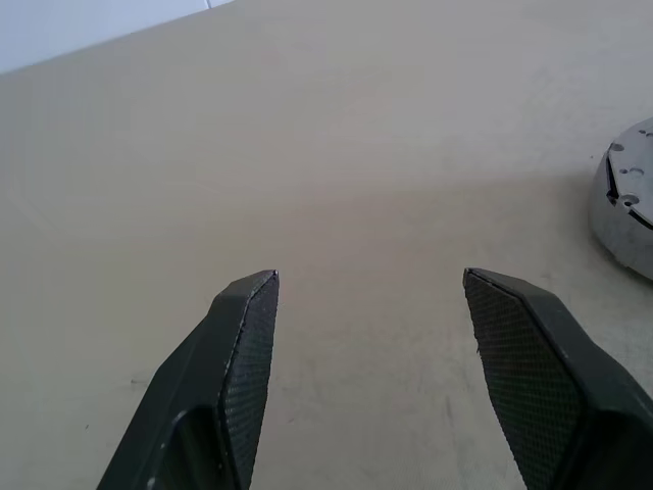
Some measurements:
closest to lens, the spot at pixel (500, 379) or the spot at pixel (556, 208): the spot at pixel (500, 379)
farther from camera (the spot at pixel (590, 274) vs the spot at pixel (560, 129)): the spot at pixel (560, 129)
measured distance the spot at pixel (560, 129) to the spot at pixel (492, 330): 207 mm
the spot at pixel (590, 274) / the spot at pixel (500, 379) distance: 124 mm
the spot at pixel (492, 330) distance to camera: 87 mm
